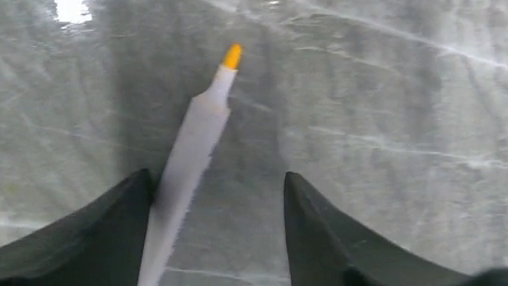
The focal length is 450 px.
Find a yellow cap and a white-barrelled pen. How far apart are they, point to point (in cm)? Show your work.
Yellow cap: at (231, 58), depth ≈ 14.0 cm
White-barrelled pen: at (206, 118), depth ≈ 14.6 cm
Difference in the image plane ≈ 2.0 cm
Depth difference = 14.6 − 14.0 = 0.6 cm
Straight-line distance = √(difference in the image plane² + depth difference²) = √(2.0² + 0.6²) = 2.1 cm
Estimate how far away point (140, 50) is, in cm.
13.6
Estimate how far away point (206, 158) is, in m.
0.152
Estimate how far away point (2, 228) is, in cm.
15.3
